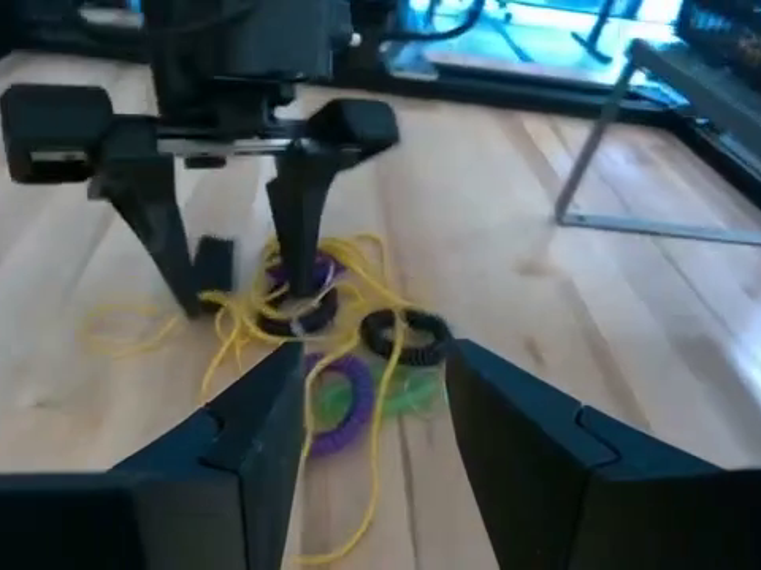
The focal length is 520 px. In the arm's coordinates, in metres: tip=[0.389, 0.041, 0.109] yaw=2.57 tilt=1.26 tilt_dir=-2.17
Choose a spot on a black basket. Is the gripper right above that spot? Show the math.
Black basket: pixel (758, 37)
Going straight down, the gripper lands: below the picture
Gap right in the picture ≈ 0.200 m
Gap up in the picture ≈ 0.207 m
Picture right, in the arm's axes = (cos(yaw), sin(yaw)) = (cos(2.57), sin(2.57)) = (-0.841, 0.541)
Picture up, in the arm's axes = (-sin(yaw), cos(yaw)) = (-0.541, -0.841)
Move = gap right × picture right + gap up × picture up = 0.200 × (-0.841, 0.541) + 0.207 × (-0.541, -0.841) = (-0.280, -0.066) m
Goal = tip + move = (0.389, 0.041) + (-0.280, -0.066) = (0.109, -0.025) m
Length of the move = √((-0.280)² + (-0.066)²) = 0.288 m
Lined up (within 0.02 m)? 0.288 ≥ 0.02, so no
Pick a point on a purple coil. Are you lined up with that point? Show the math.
Purple coil: pixel (332, 440)
Going straight down, the gripper lands: below the picture
Gap right in the picture ≈ -0.004 m
Gap up in the picture ≈ 0.057 m
Picture right, in the arm's axes = (cos(yaw), sin(yaw)) = (cos(2.57), sin(2.57)) = (-0.841, 0.541)
Picture up, in the arm's axes = (-sin(yaw), cos(yaw)) = (-0.541, -0.841)
Move = gap right × picture right + gap up × picture up = -0.004 × (-0.841, 0.541) + 0.057 × (-0.541, -0.841) = (-0.027, -0.050) m
Goal = tip + move = (0.389, 0.041) + (-0.027, -0.050) = (0.362, -0.009) m
Length of the move = √((-0.027)² + (-0.050)²) = 0.057 m
Lined up (within 0.02 m)? 0.057 ≥ 0.02, so no
